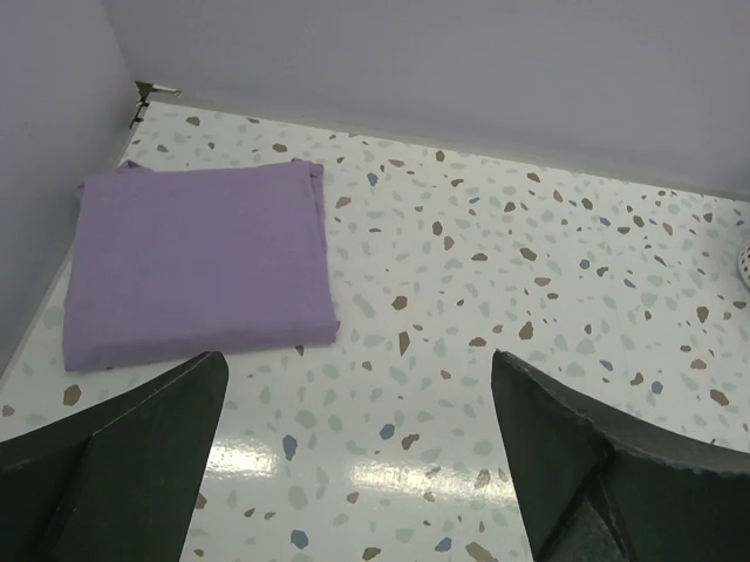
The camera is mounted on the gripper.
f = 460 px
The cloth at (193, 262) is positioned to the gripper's left.
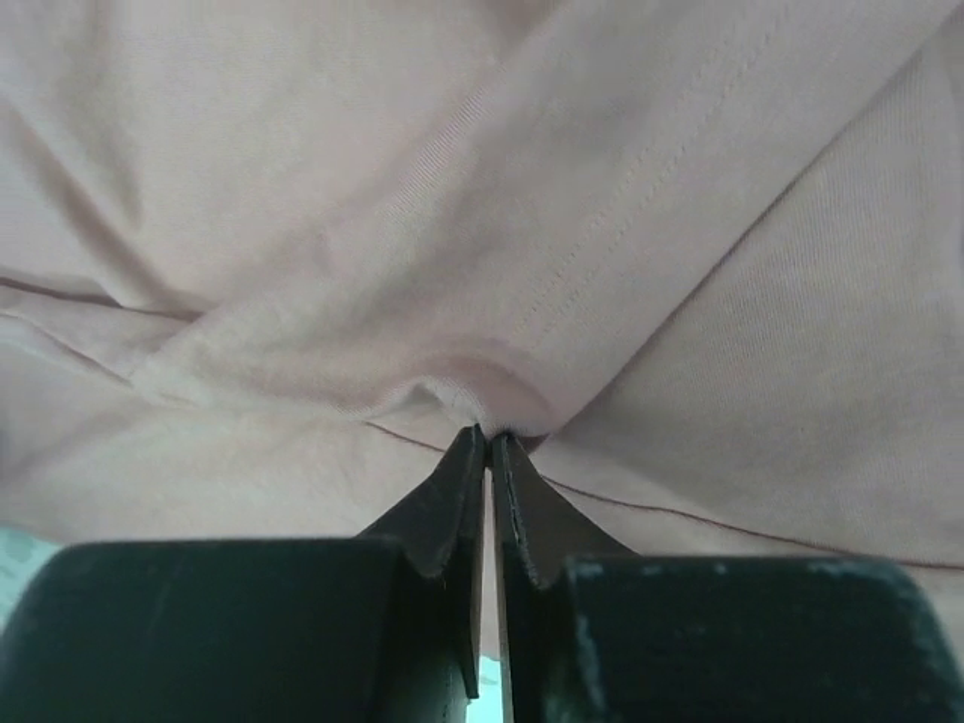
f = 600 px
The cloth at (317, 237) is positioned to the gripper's left.
